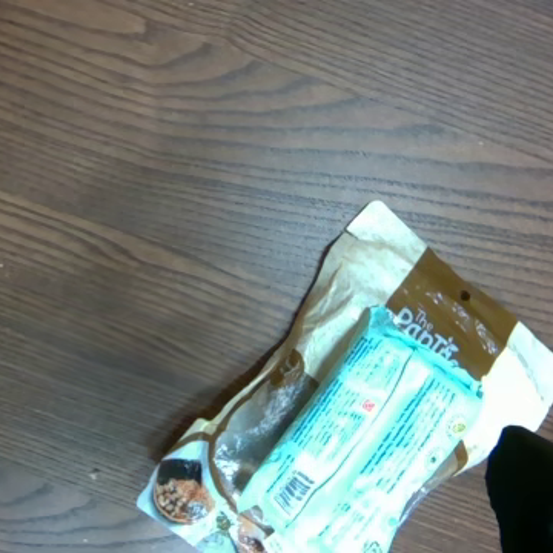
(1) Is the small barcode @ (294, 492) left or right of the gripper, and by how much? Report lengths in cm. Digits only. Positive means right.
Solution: 3.7
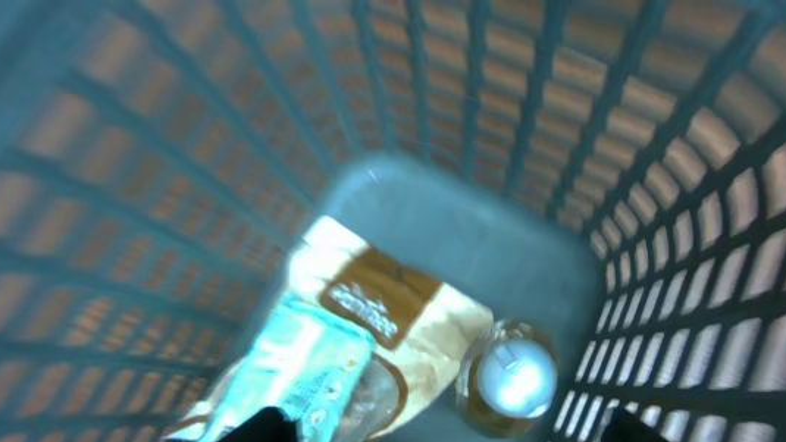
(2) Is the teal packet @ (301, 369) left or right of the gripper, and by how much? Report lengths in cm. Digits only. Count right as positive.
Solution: -8.3
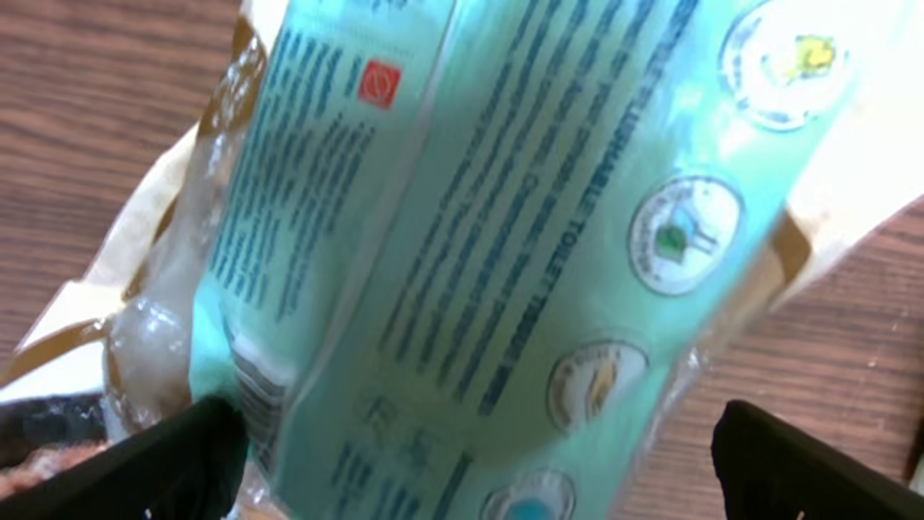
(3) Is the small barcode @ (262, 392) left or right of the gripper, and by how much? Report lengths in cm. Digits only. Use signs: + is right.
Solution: -2.9
